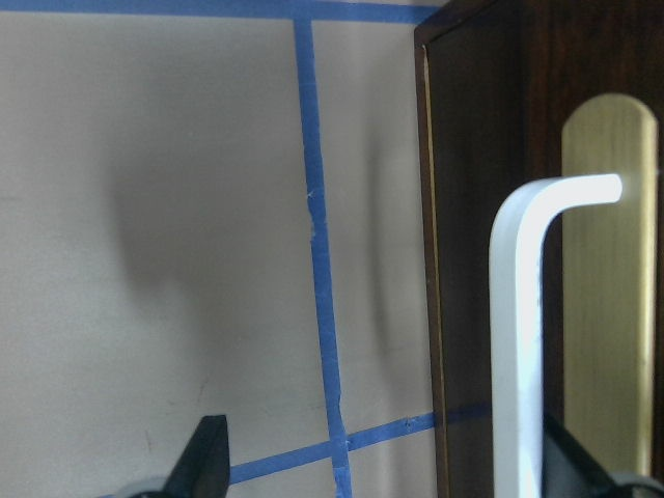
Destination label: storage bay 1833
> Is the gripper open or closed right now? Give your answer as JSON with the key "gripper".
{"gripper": "open"}
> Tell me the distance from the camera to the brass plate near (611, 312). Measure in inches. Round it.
6
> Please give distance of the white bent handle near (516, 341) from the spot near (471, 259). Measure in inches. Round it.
5
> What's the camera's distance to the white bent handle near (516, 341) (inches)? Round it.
5
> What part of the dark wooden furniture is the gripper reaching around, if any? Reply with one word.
Handle
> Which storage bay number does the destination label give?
Bay 1833
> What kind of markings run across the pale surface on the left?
Blue tape lines
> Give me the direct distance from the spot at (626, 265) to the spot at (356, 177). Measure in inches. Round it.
6
